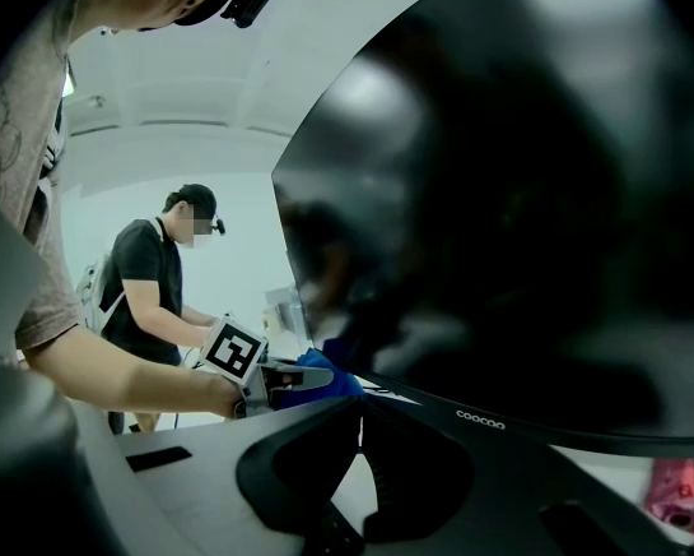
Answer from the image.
front-most of pixel (434, 133), the cloth near (338, 383): pixel (434, 133)
